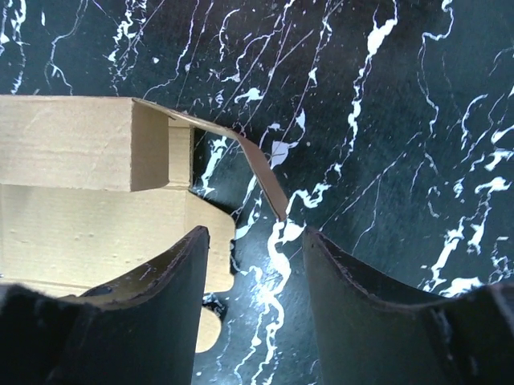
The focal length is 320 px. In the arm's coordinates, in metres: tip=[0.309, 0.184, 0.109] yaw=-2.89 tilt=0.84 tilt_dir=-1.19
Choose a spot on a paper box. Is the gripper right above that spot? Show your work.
Paper box: at (95, 168)
Going straight down, the gripper lands at: (275, 215)
Gap right in the picture: about -0.085 m
Gap up in the picture: about 0.033 m
Picture right, in the arm's axes = (cos(yaw), sin(yaw)) = (cos(-2.89), sin(-2.89)) = (-0.969, -0.249)
Picture up, in the arm's axes = (-sin(yaw), cos(yaw)) = (0.249, -0.969)
Move = gap right * picture right + gap up * picture up = -0.085 * (-0.969, -0.249) + 0.033 * (0.249, -0.969) = (0.091, -0.011) m
Target = tip + move = (0.309, 0.184) + (0.091, -0.011) = (0.400, 0.173) m
Distance to move = sqrt(0.091^2 + (-0.011)^2) = 0.092 m
Lined up (within 0.02 m)? 0.092 >= 0.02, so no
